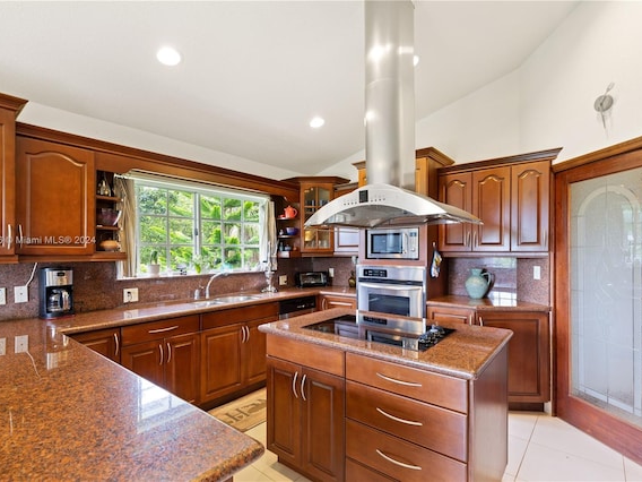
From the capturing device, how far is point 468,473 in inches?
54.5

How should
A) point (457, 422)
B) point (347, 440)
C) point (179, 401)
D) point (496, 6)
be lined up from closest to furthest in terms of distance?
point (179, 401) < point (457, 422) < point (347, 440) < point (496, 6)

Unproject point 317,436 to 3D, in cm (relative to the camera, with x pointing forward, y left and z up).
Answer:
(185, 2, -108)

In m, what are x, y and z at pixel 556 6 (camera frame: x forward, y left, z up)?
(2.77, -1.92, 1.91)

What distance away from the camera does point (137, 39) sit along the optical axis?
6.99ft

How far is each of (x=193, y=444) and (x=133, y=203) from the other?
264 centimetres

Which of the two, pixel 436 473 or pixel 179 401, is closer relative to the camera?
pixel 179 401

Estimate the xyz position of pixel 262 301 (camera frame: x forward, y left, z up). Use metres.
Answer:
(3.34, 0.59, -0.61)

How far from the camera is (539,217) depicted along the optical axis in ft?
9.98

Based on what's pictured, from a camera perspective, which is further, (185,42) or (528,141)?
(528,141)

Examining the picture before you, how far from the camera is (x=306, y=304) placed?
396cm

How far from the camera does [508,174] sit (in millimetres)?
3222

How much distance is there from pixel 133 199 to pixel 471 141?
11.8ft

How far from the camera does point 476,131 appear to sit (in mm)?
3829

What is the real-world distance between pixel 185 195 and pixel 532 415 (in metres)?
3.90

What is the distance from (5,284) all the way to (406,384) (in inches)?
109

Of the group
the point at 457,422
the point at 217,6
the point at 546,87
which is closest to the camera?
the point at 457,422

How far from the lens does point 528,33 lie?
9.94 ft

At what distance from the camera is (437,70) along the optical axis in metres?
3.25

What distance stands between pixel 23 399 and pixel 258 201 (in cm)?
336

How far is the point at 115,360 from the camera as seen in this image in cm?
232

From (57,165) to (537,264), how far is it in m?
4.05
